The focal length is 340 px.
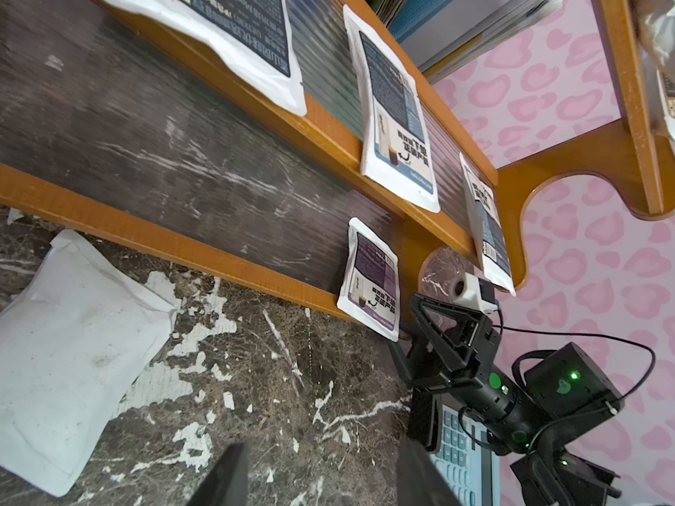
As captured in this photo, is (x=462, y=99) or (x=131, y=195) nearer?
(x=131, y=195)

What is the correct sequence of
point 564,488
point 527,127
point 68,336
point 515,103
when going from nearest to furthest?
point 68,336, point 564,488, point 515,103, point 527,127

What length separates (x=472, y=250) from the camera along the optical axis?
32.8 cm

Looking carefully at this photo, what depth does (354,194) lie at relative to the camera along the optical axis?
467mm

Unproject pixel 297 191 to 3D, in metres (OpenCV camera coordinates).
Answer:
(-0.048, -0.066, 0.395)

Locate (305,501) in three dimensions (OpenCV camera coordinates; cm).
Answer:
(-3.0, 21.8, 31.3)

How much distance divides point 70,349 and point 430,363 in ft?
1.124

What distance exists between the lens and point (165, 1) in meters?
0.123

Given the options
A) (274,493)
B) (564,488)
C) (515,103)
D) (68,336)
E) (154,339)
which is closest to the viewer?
(68,336)

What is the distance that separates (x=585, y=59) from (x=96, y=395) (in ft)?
2.635

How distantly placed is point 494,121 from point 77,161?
0.734 metres

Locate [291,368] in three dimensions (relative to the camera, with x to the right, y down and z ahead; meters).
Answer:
(-0.046, 0.108, 0.337)

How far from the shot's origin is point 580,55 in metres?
0.607

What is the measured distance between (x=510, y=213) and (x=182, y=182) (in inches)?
14.23

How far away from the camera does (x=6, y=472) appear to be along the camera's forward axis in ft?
0.584

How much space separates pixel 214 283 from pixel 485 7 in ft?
1.215

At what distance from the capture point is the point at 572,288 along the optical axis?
71.3 cm

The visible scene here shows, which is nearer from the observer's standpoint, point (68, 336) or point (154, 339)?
point (68, 336)

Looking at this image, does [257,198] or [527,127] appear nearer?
[257,198]

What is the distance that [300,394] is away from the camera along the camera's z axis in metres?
0.337

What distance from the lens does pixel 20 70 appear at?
226mm

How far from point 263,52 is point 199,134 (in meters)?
0.185

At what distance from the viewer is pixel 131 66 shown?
28.4 centimetres
